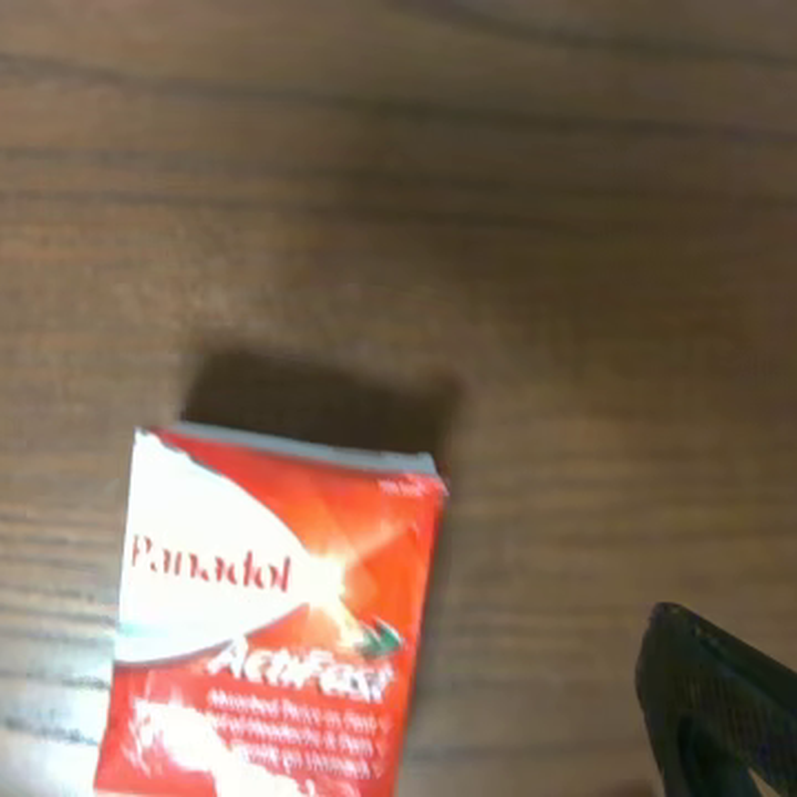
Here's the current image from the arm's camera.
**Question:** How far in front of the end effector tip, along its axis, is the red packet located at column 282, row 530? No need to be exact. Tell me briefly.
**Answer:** Approximately 6 centimetres.

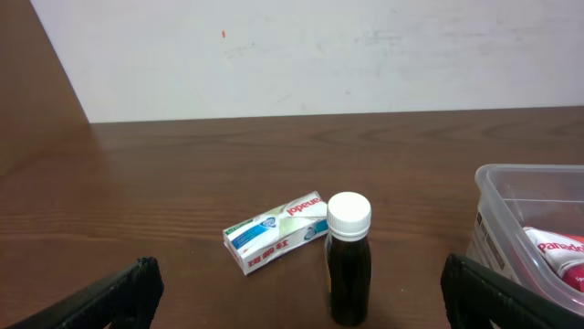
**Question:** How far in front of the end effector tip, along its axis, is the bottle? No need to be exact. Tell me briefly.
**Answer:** Approximately 8 centimetres.

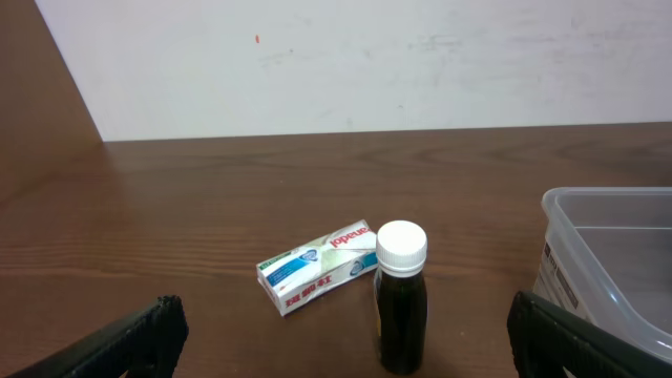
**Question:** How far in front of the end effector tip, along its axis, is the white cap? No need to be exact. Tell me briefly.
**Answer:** Approximately 10 centimetres.

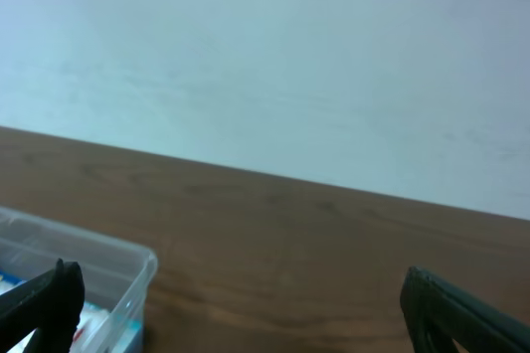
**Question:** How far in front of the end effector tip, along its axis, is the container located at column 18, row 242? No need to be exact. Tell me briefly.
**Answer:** Approximately 16 centimetres.

